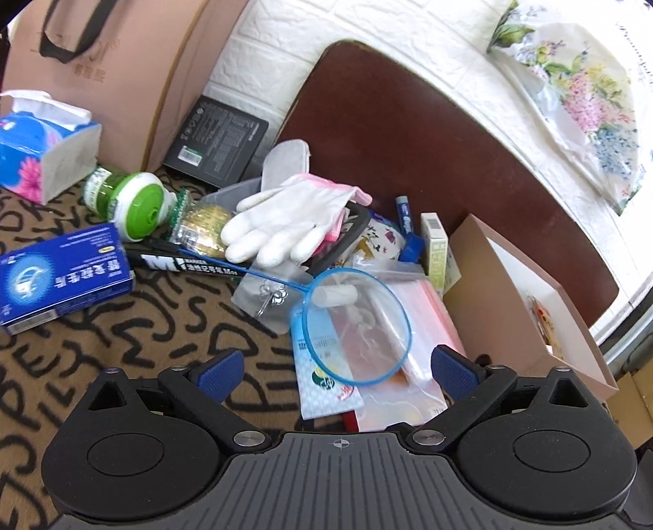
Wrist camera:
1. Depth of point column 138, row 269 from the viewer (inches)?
8.2 in
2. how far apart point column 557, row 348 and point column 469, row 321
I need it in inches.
9.2 in
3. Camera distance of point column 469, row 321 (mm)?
343 mm
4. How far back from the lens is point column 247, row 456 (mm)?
54 mm
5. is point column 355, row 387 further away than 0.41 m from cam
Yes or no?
no
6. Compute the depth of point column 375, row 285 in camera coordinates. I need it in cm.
27.7 cm
